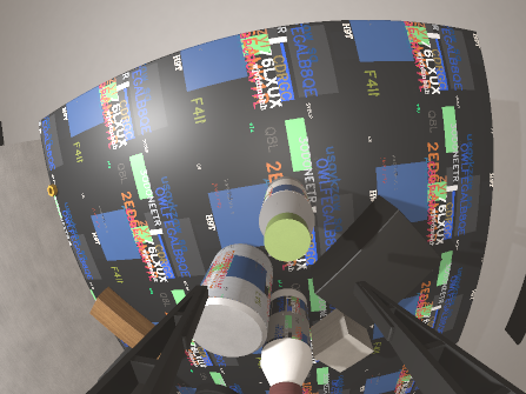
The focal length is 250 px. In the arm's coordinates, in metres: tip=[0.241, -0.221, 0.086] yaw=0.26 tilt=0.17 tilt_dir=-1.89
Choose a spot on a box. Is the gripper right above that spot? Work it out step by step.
Box: pixel (373, 260)
Spot straight below the gripper: (283, 242)
Gap right in the picture: about 0.089 m
Gap up in the picture: about -0.046 m
Picture right, in the arm's axes = (cos(yaw), sin(yaw)) = (cos(0.26), sin(0.26)) = (0.966, 0.257)
Picture up, in the arm's axes = (-sin(yaw), cos(yaw)) = (-0.257, 0.966)
Move = gap right * picture right + gap up * picture up = 0.089 * (0.966, 0.257) + (-0.046) * (-0.257, 0.966) = (0.098, -0.022) m
Target = tip + move = (0.241, -0.221) + (0.098, -0.022) = (0.339, -0.243) m
Length of the move = sqrt(0.098^2 + (-0.022)^2) = 0.100 m
Lined up (within 0.02 m)? 0.100 >= 0.02, so no
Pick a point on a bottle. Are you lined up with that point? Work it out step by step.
Bottle: pixel (286, 226)
Spot straight below the gripper: (283, 242)
Gap right in the picture: about 0.002 m
Gap up in the picture: about 0.011 m
Picture right, in the arm's axes = (cos(yaw), sin(yaw)) = (cos(0.26), sin(0.26)) = (0.966, 0.257)
Picture up, in the arm's axes = (-sin(yaw), cos(yaw)) = (-0.257, 0.966)
Move = gap right * picture right + gap up * picture up = 0.002 * (0.966, 0.257) + 0.011 * (-0.257, 0.966) = (-0.001, 0.011) m
Target = tip + move = (0.241, -0.221) + (-0.001, 0.011) = (0.240, -0.210) m
Length of the move = sqrt((-0.001)^2 + 0.011^2) = 0.011 m
Lined up (within 0.02 m)? 0.011 < 0.02, so yes
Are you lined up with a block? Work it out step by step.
Block: pixel (339, 341)
Spot straight below the gripper: (283, 242)
Gap right in the picture: about 0.072 m
Gap up in the picture: about -0.158 m
Picture right, in the arm's axes = (cos(yaw), sin(yaw)) = (cos(0.26), sin(0.26)) = (0.966, 0.257)
Picture up, in the arm's axes = (-sin(yaw), cos(yaw)) = (-0.257, 0.966)
Move = gap right * picture right + gap up * picture up = 0.072 * (0.966, 0.257) + (-0.158) * (-0.257, 0.966) = (0.110, -0.134) m
Target = tip + move = (0.241, -0.221) + (0.110, -0.134) = (0.351, -0.355) m
Length of the move = sqrt(0.110^2 + (-0.134)^2) = 0.173 m
Lined up (within 0.02 m)? 0.173 >= 0.02, so no
